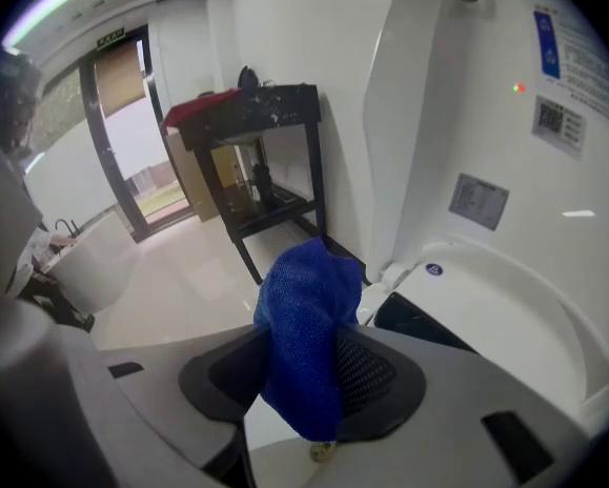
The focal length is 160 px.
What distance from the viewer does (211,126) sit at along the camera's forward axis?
0.403 metres

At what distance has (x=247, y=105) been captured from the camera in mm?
416

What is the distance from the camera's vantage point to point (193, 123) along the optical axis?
0.366m

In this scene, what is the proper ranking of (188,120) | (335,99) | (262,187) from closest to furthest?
(188,120), (335,99), (262,187)

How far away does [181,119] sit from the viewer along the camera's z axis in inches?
13.30

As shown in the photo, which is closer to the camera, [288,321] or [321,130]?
[288,321]

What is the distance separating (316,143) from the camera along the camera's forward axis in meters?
0.642

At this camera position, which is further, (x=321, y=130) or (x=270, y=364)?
(x=321, y=130)

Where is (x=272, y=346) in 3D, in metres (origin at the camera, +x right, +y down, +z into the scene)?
(-0.020, 0.067, 0.094)

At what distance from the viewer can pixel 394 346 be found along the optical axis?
59 millimetres

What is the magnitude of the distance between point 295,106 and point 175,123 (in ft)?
1.408

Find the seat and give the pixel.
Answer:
(499, 306)

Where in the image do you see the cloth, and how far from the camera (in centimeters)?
[305, 326], 9.6 centimeters

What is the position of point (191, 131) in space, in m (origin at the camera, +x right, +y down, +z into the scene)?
(-0.365, -0.358, 0.380)

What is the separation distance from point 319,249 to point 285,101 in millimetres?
639

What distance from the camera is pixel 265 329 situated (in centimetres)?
9.4

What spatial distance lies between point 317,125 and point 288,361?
78.5 centimetres

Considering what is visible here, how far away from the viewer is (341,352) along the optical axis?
9.0cm

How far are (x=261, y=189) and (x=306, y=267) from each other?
2.763 feet
